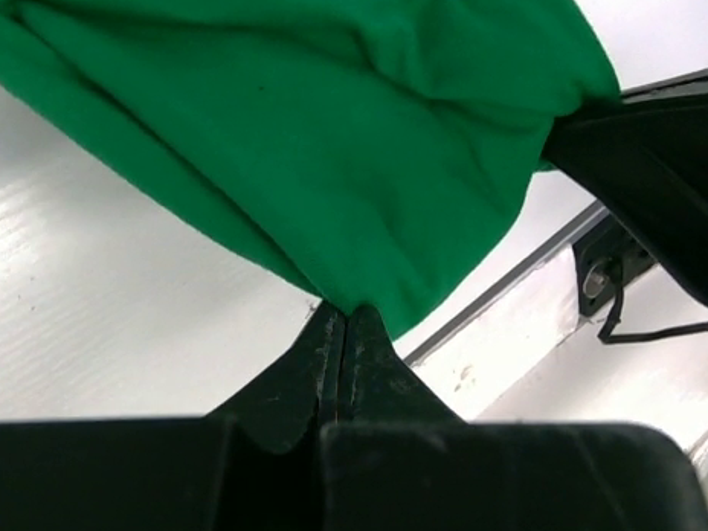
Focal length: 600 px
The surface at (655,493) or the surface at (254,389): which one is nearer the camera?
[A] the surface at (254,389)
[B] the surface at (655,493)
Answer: [B] the surface at (655,493)
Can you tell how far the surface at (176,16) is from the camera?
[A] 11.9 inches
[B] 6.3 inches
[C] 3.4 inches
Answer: [B] 6.3 inches
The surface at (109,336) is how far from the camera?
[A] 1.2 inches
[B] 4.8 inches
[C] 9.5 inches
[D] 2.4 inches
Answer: [C] 9.5 inches
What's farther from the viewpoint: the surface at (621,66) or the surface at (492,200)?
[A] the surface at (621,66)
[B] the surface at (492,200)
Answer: [A] the surface at (621,66)
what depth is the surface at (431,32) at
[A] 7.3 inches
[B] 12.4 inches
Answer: [A] 7.3 inches
